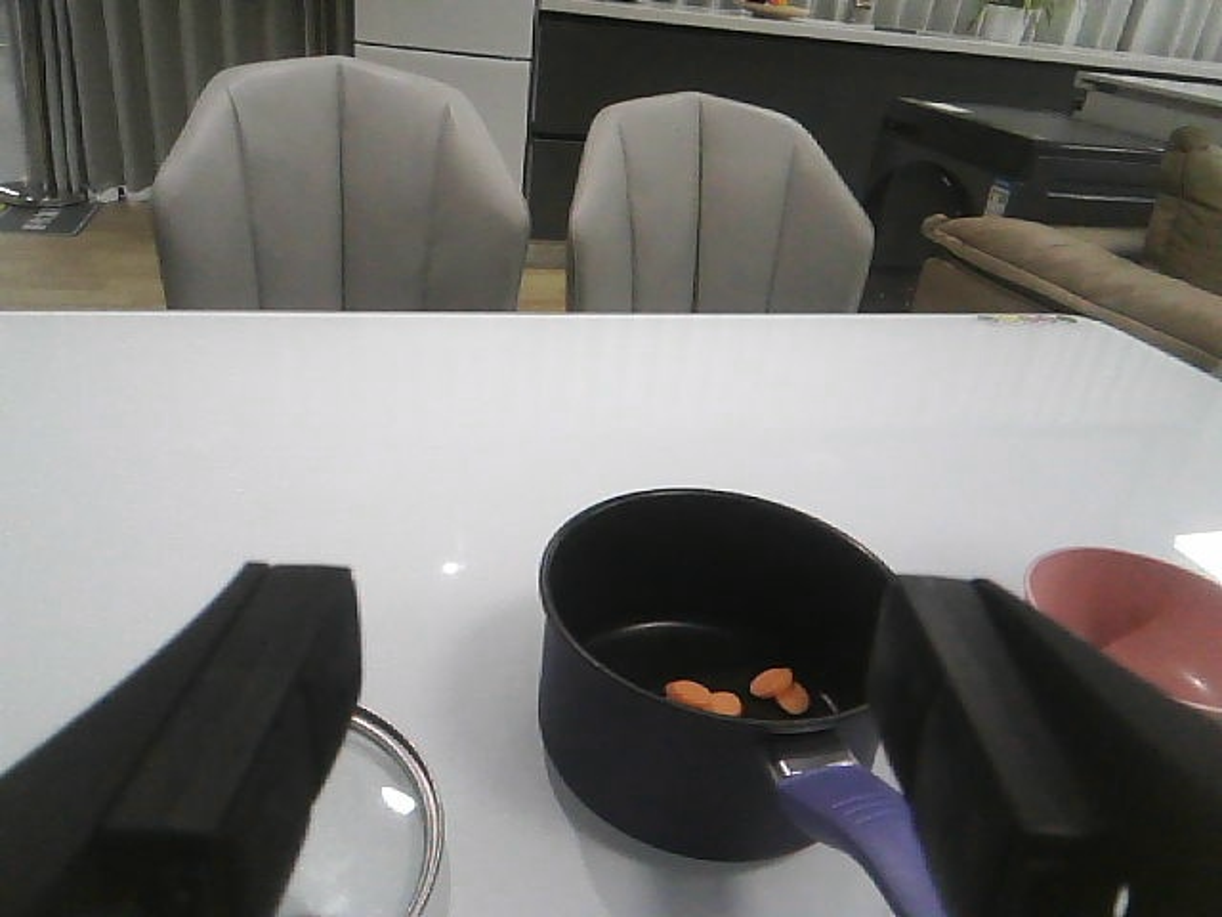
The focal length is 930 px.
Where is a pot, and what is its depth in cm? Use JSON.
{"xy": [711, 587], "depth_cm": 51.0}
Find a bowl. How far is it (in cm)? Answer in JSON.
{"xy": [1152, 612], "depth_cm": 54.4}
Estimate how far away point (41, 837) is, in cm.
6.4
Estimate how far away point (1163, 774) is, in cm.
6.8
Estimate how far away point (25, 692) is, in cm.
44.0
